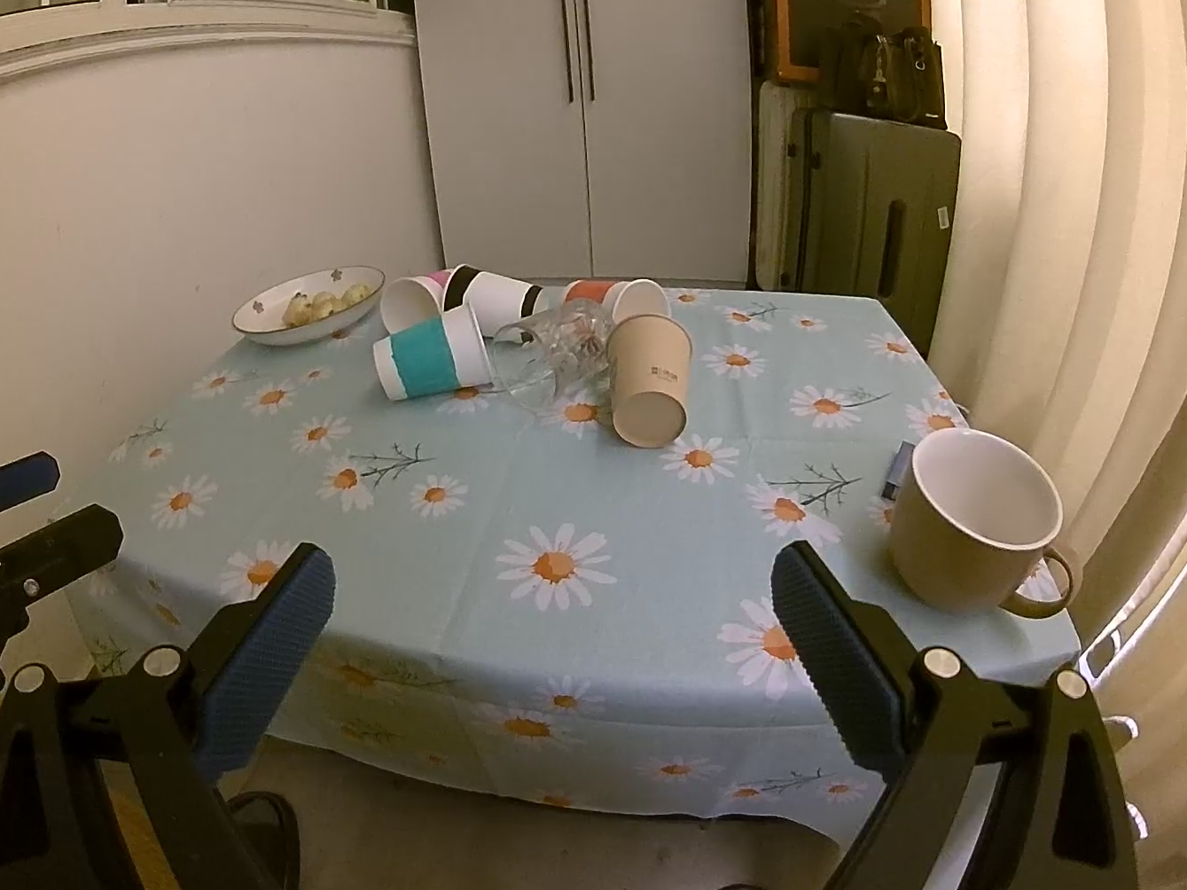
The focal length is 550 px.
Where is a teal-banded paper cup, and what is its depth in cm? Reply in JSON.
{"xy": [434, 357], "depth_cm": 43.4}
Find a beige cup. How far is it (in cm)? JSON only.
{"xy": [652, 349], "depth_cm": 38.2}
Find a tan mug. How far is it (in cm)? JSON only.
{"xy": [977, 517], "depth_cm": 24.3}
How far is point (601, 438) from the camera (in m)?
0.398
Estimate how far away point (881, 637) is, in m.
0.071
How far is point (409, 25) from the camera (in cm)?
138.8
